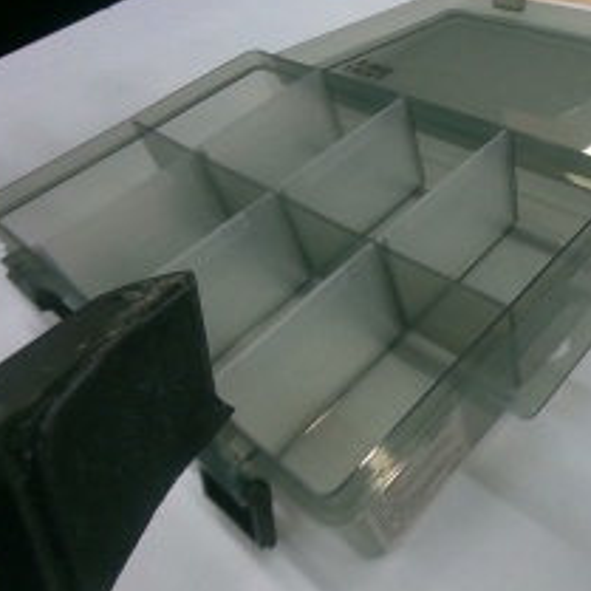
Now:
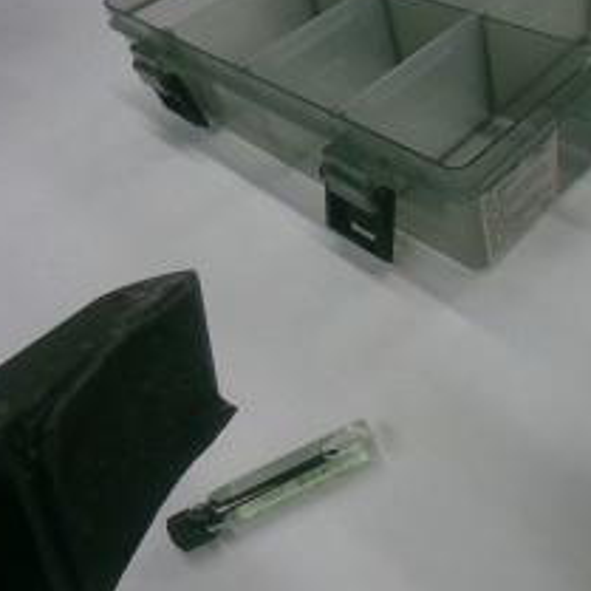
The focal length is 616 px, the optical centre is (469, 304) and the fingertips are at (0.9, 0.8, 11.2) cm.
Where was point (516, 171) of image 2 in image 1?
[408, 460]
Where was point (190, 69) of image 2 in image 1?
[68, 288]
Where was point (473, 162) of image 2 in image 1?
[345, 485]
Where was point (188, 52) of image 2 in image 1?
[60, 275]
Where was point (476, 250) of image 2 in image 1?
[368, 541]
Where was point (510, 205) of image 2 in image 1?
[405, 492]
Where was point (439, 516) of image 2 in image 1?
out of view
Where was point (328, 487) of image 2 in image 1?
out of view
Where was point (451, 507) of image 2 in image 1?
out of view
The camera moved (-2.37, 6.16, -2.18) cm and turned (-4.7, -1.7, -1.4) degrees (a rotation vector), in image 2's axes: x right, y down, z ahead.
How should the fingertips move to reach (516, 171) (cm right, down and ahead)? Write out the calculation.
Match in image 1: (408, 460)
Lens distortion: small
Without the rotation = (408, 460) rotated by (4.7, 1.7, 1.4) degrees = (424, 406)
Disparity in y = 406 − 171 = 235 px
Pixels from centre = 406 − 304 = 102 px
Depth = (focal length × move down − pixels from centre × move ahead) ÷ disparity = (616 × 6.16 − 102 × (-2.18)) ÷ 235 = (3794.56 − (-222.36)) ÷ 235 = 4016.92 ÷ 235 = 17.1 cm
Right of the camera = (x − centre x) × depth ÷ focal length = (516 − 469) × 17.1 ÷ 616 = 1.3 cm
Down from the camera = (y − centre y) × depth ÷ focal length = (171 − 304) × 17.1 ÷ 616 = -3.7 cm
Offset = (right, down, depth) − fingertips = (1.3, -3.7, 17.1) − (0.9, 0.8, 11.2) = (0.4, -4.5, 5.9) cm
If I closed now, would that point be between the fingertips? no
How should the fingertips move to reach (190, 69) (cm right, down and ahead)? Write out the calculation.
Match in image 1: (68, 288)
Lens distortion: small
Without the rotation = (68, 288) rotated by (4.7, 1.7, 1.4) degrees = (92, 229)
Disparity in y = 229 − 69 = 160 px
Pixels from centre = 229 − 304 = -75 px
Depth = (focal length × move down − pixels from centre × move ahead) ÷ disparity = (616 × 6.16 − (-75) × (-2.18)) ÷ 160 = (3794.56 − 163.5) ÷ 160 = 3631.06 ÷ 160 = 22.7 cm
Right of the camera = (x − centre x) × depth ÷ focal length = (190 − 469) × 22.7 ÷ 616 = -10.3 cm
Down from the camera = (y − centre y) × depth ÷ focal length = (69 − 304) × 22.7 ÷ 616 = -8.7 cm
Offset = (right, down, depth) − fingertips = (-10.3, -8.7, 22.7) − (0.9, 0.8, 11.2) = (-11.2, -9.5, 11.5) cm
If I closed now, would that point be between the fingertips? no
